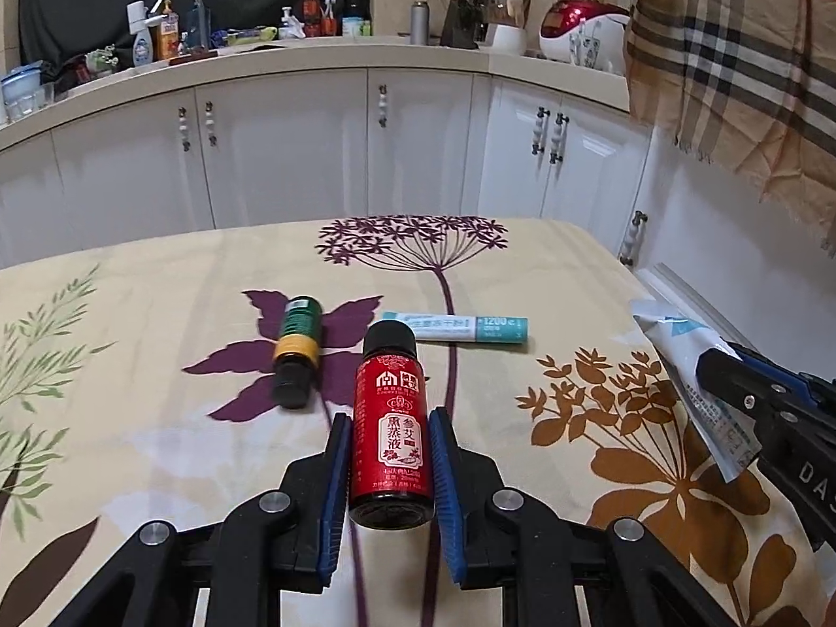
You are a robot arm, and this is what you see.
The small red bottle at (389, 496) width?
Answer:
2.1 cm
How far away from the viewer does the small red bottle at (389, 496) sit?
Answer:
9.4 cm
